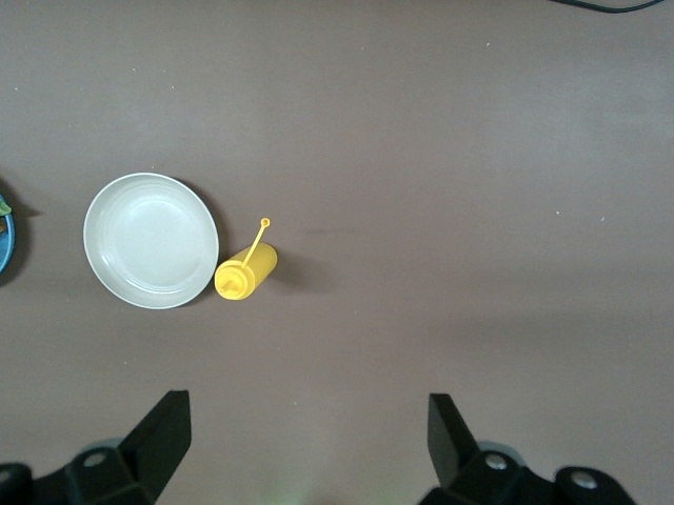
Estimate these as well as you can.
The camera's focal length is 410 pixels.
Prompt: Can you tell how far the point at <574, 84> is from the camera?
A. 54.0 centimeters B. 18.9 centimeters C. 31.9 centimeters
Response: A

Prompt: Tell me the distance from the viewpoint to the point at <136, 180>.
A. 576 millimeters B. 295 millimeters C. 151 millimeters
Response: A

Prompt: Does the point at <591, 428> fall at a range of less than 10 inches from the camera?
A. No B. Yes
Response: A

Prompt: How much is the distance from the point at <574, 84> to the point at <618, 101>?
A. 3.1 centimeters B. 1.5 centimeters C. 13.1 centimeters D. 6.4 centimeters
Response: D

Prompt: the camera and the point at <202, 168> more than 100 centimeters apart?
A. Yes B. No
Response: B

